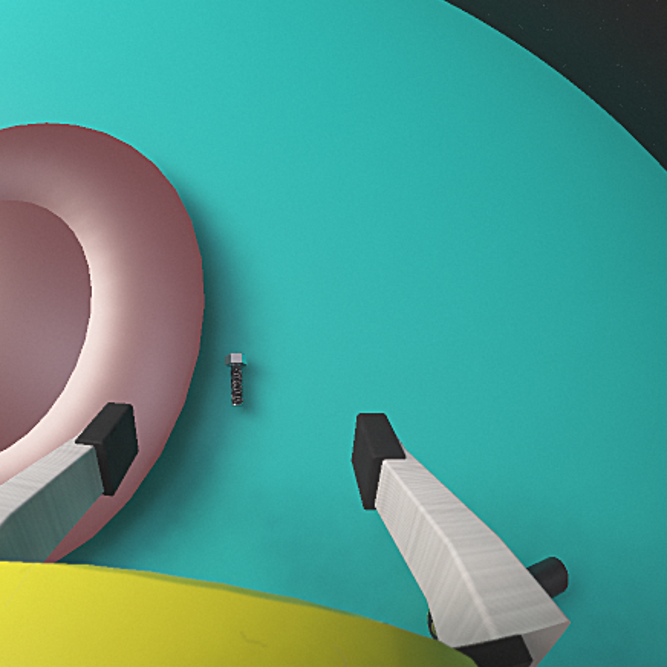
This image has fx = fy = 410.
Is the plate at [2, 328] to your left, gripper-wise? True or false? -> true
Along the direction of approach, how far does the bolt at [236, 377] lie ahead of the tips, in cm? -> 5 cm
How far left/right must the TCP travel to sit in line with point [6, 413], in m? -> left 0.11 m
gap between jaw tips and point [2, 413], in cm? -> 11 cm
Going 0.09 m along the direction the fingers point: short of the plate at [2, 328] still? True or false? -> false
